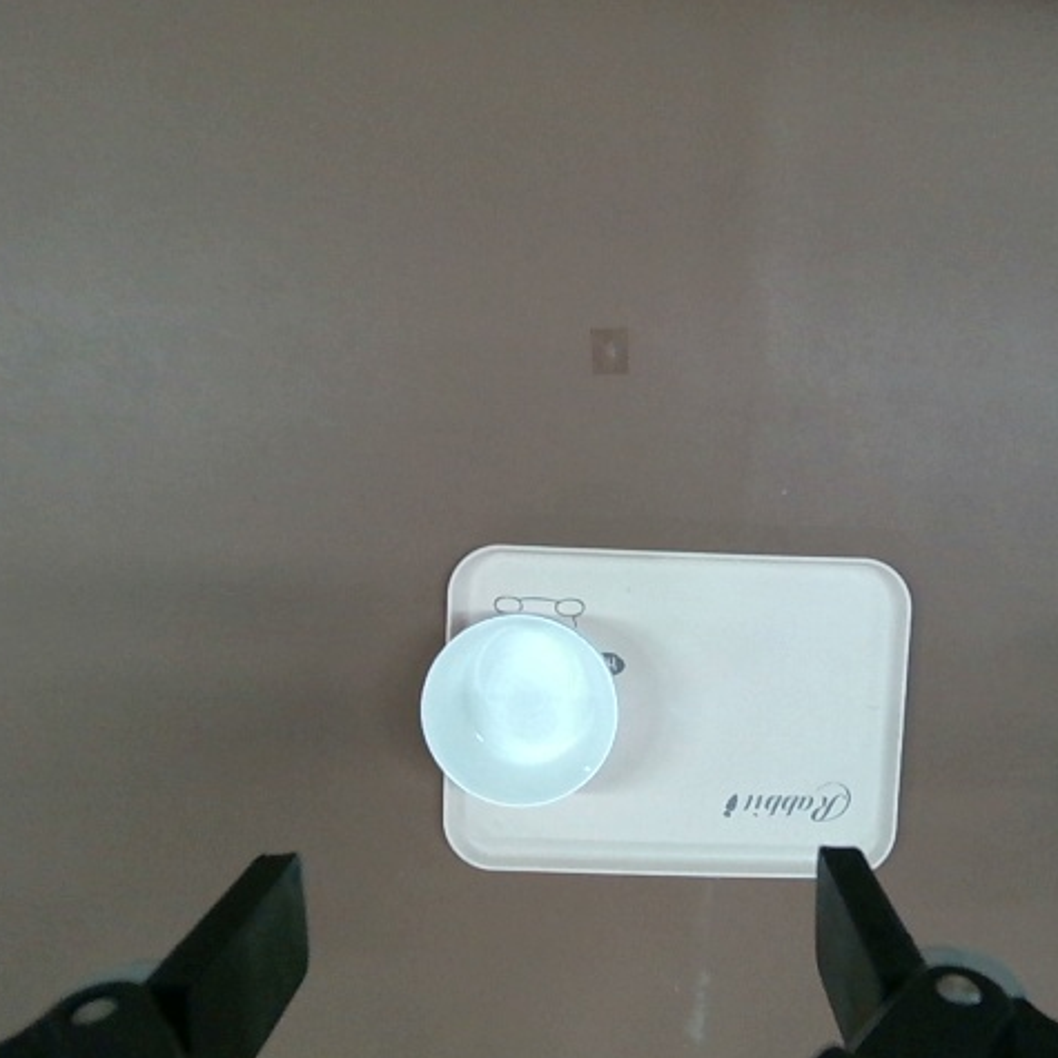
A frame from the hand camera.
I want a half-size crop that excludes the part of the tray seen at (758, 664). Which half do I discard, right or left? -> right
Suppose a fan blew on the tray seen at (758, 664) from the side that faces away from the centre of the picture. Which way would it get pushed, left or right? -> left
